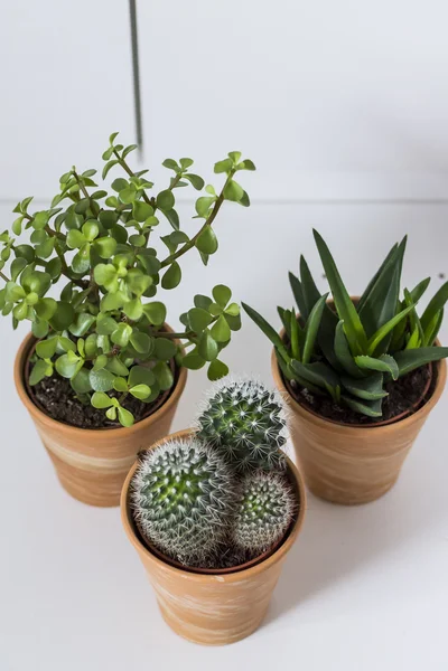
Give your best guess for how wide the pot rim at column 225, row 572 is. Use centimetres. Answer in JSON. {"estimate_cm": 10.0}
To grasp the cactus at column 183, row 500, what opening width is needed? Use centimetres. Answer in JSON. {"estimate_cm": 5.8}
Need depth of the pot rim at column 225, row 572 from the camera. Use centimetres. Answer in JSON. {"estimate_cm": 73.0}
